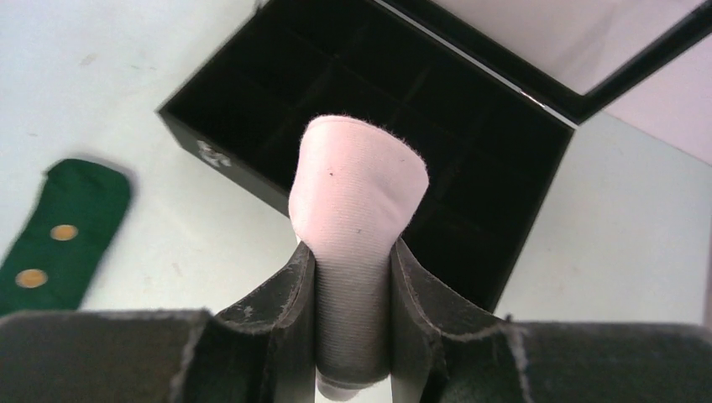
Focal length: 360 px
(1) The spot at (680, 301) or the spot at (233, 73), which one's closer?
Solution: spot at (233, 73)
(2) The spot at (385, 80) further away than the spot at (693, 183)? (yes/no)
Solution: no
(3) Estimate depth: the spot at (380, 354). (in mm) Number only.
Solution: 114
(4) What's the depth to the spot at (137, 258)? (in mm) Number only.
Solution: 353
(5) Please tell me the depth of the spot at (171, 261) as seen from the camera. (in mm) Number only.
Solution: 357
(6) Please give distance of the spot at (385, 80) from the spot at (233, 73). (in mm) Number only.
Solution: 157
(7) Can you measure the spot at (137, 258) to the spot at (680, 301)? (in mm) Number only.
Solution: 623
